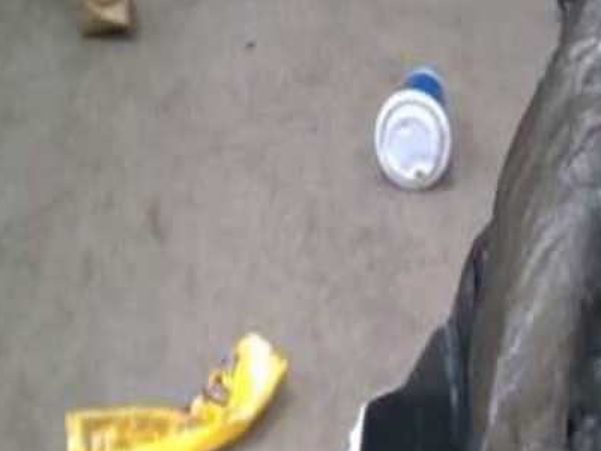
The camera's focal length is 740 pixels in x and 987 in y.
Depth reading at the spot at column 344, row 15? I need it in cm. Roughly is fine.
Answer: ~113 centimeters
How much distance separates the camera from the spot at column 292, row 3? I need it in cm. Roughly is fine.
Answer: ~116 centimeters
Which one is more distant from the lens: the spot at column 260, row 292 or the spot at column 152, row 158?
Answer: the spot at column 152, row 158
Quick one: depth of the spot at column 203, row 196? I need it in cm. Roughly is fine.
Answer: ~89 centimeters
